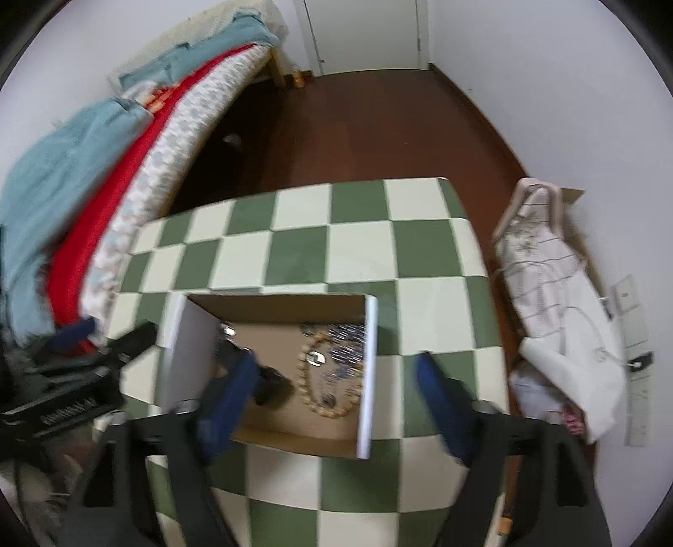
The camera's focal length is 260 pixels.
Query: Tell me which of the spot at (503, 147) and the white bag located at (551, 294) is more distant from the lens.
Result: The spot at (503, 147) is the more distant one.
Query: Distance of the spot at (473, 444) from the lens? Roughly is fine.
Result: The camera is 6 centimetres from the spot at (473, 444).
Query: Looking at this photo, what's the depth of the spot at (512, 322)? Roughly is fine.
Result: 63 centimetres or so.
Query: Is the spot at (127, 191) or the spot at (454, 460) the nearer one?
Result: That would be the spot at (454, 460).
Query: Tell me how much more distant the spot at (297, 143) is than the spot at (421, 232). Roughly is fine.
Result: by 86 centimetres
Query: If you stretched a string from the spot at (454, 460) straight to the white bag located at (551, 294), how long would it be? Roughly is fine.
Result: I get 50 centimetres.
